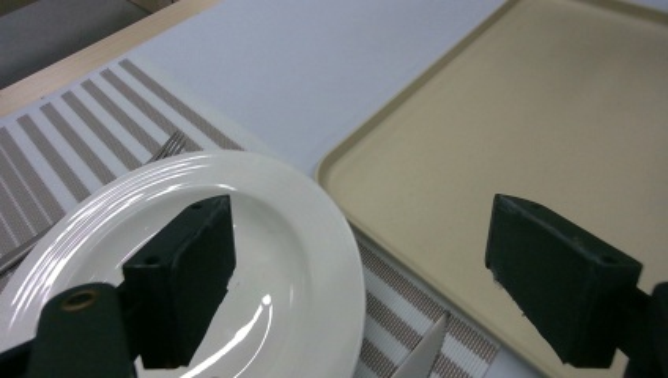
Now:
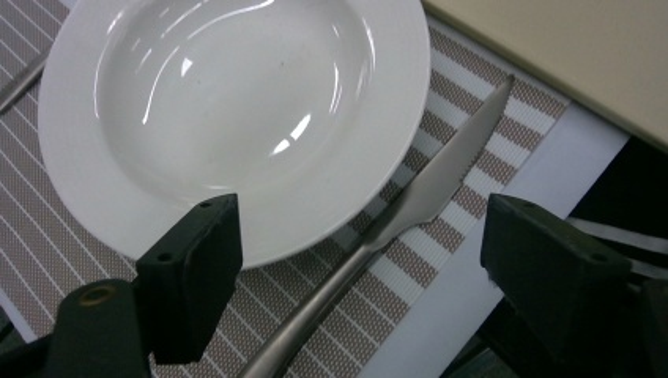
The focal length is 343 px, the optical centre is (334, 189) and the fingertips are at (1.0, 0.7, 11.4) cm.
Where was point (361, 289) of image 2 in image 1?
out of view
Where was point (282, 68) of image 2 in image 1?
[237, 286]
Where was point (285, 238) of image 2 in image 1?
out of view
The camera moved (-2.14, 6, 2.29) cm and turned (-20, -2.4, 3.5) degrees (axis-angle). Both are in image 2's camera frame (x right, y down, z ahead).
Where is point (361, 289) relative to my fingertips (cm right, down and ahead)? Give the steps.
Match in image 1: out of view, so can't triangulate
Depth by eye: about 17.9 cm
Right of the camera = (x - centre x) * depth / focal length = (361 - 334) * 17.9 / 343 = 1.4 cm
Down from the camera = (y - centre y) * depth / focal length = (289 - 189) * 17.9 / 343 = 5.2 cm
From the fingertips = (right, down, depth) - fingertips = (1.4, 5.2, 17.9) - (1.0, 0.7, 11.4) = (0.4, 4.5, 6.5) cm
Between the fingers? no
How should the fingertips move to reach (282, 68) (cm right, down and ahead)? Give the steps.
Match in image 1: (237, 286)
Lens distortion: small
Without the rotation = (237, 286) rotated by (20, 2.4, -3.5) degrees = (258, 168)
Parallax in y = 168 - 68 = 100 px
Pixels from centre = 168 - 189 = -21 px
Depth = (focal length * move down - pixels from centre * move ahead) / parallax = (343 * 6 - (-21) * 2.29) / 100 = (2058 - (-48.09)) / 100 = 2106.09 / 100 = 21.1 cm
Right of the camera = (x - centre x) * depth / focal length = (282 - 334) * 21.1 / 343 = -3.2 cm
Down from the camera = (y - centre y) * depth / focal length = (68 - 189) * 21.1 / 343 = -7.4 cm
From the fingertips = (right, down, depth) - fingertips = (-3.2, -7.4, 21.1) - (1.0, 0.7, 11.4) = (-4.2, -8.1, 9.7) cm
Between the fingers? no
